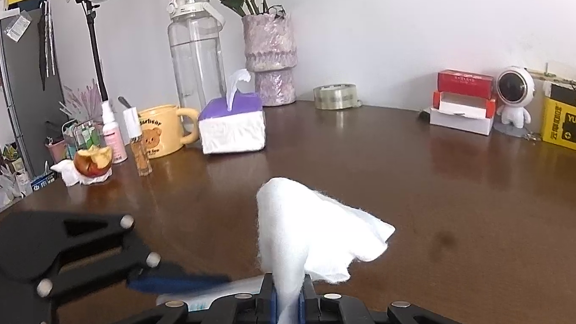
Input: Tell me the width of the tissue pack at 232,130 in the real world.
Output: Roughly 10.3 centimetres.
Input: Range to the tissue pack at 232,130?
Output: That's 47.5 centimetres.
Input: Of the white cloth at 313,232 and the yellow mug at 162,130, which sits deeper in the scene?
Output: Farther: the yellow mug
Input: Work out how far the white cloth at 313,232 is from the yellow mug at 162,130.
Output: It's about 47.1 centimetres.
